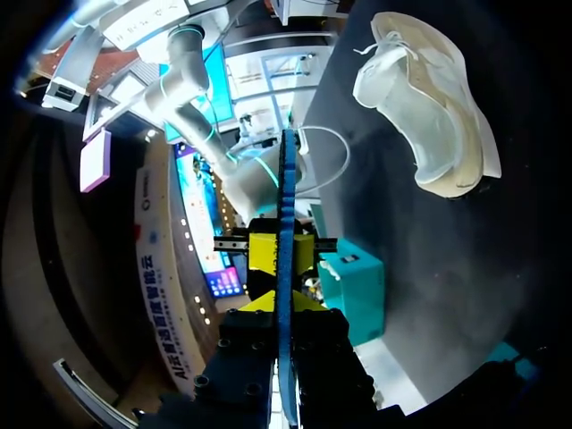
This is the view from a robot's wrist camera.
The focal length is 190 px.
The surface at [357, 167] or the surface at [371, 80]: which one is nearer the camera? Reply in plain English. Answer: The surface at [371, 80] sits closer.
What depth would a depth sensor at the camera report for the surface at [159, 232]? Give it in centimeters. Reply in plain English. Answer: It's roughly 467.2 cm from the lens.
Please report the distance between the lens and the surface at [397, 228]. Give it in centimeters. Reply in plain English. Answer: I'd estimate 38.5 cm.
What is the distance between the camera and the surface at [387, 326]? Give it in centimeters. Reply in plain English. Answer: Around 47.5 cm.
